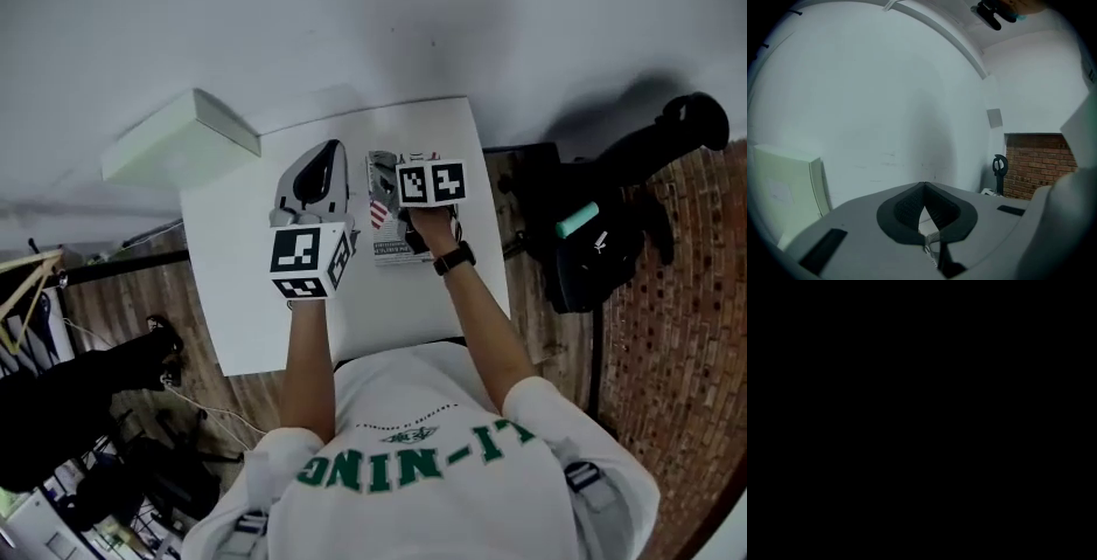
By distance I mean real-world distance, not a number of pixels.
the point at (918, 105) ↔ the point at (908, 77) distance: 12.9 centimeters.
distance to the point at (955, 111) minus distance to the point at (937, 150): 7.6 centimeters.
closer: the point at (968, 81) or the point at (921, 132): The point at (921, 132).
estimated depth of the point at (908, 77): 28.6 centimeters.
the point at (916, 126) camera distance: 30.7 centimeters.
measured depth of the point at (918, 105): 31.0 centimeters.
